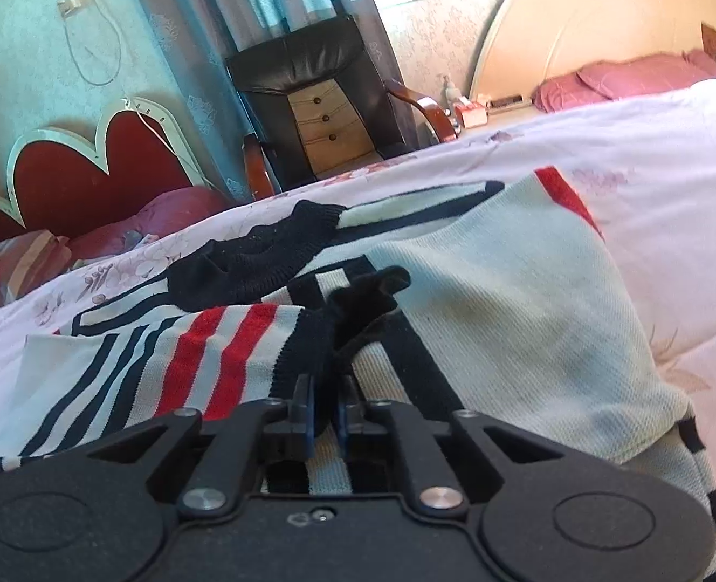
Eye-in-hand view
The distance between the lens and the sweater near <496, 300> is 18.8 cm.
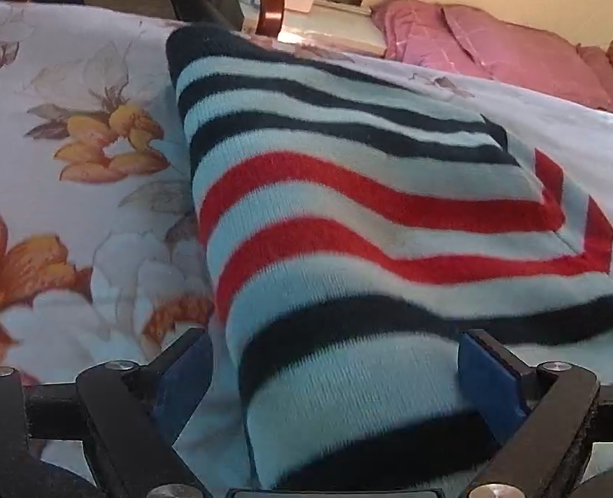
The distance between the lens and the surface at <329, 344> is 15.4 cm.
